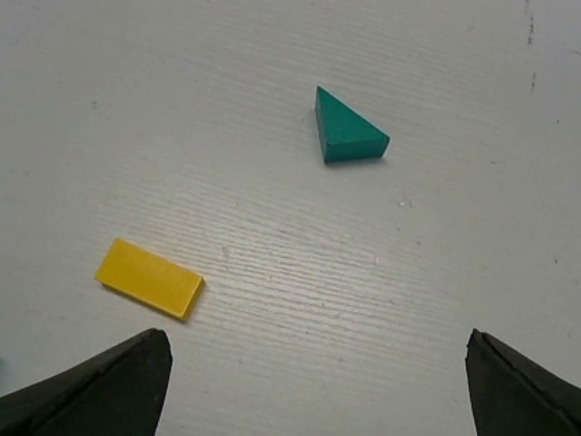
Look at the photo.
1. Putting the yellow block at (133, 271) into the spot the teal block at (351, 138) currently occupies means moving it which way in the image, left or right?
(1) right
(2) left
(1) right
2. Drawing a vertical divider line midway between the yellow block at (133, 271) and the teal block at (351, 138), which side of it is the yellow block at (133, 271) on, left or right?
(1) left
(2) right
(1) left
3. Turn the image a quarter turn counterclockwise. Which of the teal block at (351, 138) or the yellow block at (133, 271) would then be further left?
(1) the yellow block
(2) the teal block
(2) the teal block
